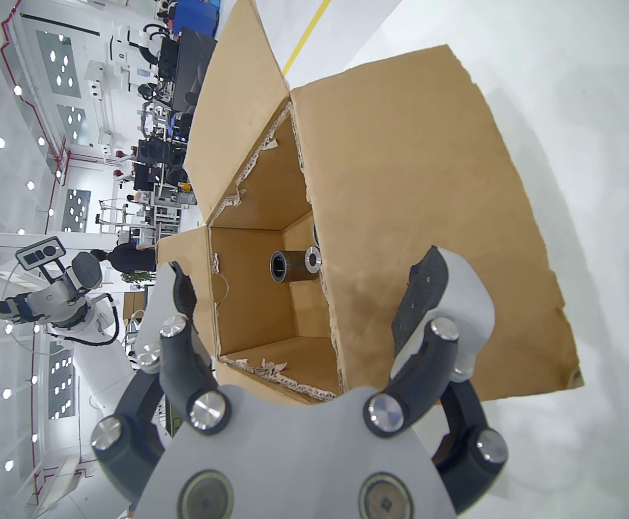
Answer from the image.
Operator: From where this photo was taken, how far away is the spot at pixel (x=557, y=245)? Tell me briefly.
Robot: 0.164 meters, roughly.
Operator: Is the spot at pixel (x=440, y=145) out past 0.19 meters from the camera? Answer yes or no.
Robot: no
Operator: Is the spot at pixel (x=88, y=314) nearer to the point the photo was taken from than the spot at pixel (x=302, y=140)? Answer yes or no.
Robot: no
